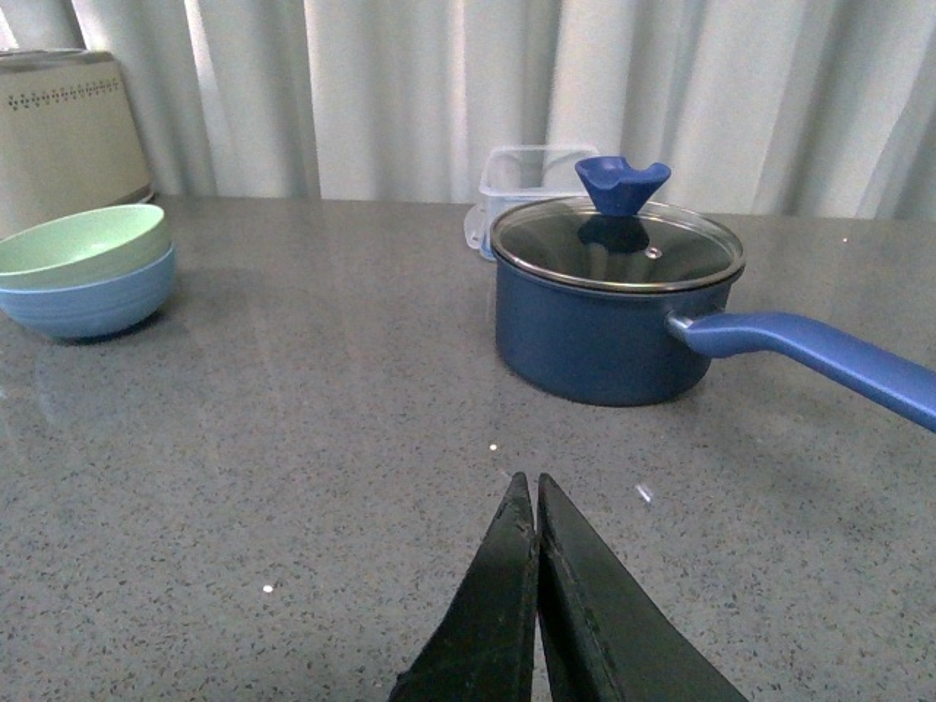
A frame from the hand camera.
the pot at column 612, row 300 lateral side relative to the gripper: right
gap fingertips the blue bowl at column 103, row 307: 42.9 cm
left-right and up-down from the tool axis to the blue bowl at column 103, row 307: left: 27.7 cm and down: 11.0 cm
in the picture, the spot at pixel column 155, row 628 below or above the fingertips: below
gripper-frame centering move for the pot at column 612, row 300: right: 7.5 cm and down: 7.1 cm
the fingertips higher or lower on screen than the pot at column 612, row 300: lower
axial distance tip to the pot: 23.6 cm
